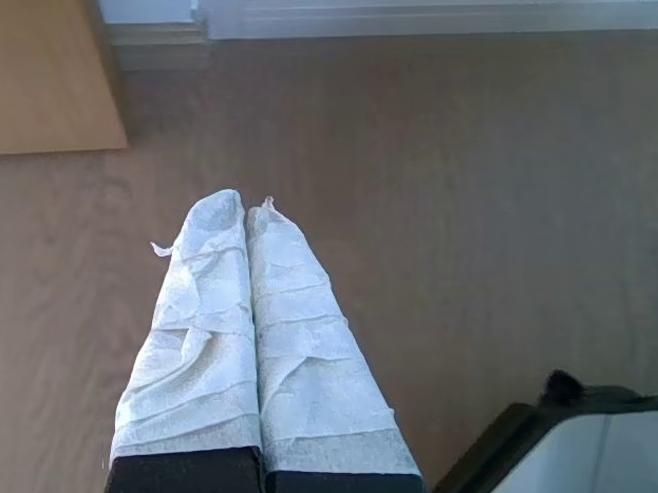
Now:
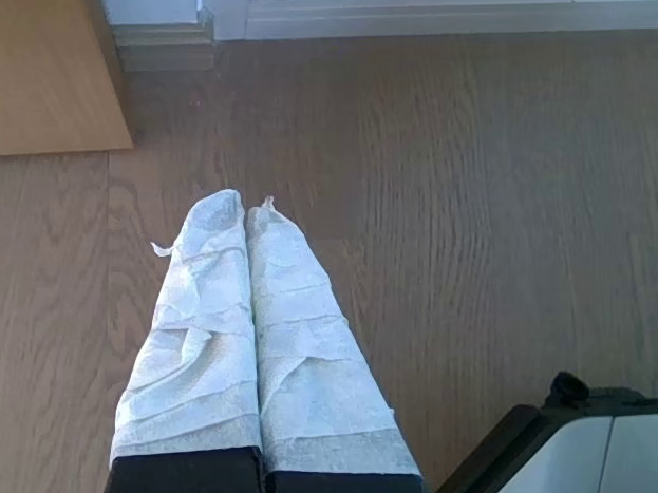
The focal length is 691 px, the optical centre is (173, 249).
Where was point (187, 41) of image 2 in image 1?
[182, 40]
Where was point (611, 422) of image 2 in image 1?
[605, 420]
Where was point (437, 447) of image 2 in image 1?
[435, 444]
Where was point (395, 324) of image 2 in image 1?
[390, 323]
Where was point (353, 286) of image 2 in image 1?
[348, 285]
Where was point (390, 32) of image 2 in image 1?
[384, 31]
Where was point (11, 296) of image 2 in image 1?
[5, 295]
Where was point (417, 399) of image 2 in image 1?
[412, 398]
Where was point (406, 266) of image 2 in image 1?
[400, 265]
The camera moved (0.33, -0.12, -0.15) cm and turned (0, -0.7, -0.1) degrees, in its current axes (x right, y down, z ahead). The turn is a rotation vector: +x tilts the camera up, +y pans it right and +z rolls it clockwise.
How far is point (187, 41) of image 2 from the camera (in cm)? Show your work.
Match in image 1: (182, 40)
Lens distortion: small
Without the rotation = (182, 40) rotated by (0, 0.7, 0.1) degrees = (191, 40)
Disparity in x = 191 - 187 = 4 px, too small to triangulate
Depth by eye: about 73.1 cm
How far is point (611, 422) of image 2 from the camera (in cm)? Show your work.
Match in image 1: (605, 420)
Lens distortion: small
Without the rotation = (605, 420) rotated by (0, 0.7, 0.1) degrees = (617, 422)
Disparity in x = 617 - 611 = 6 px, too small to triangulate
Depth by eye: about 43.9 cm
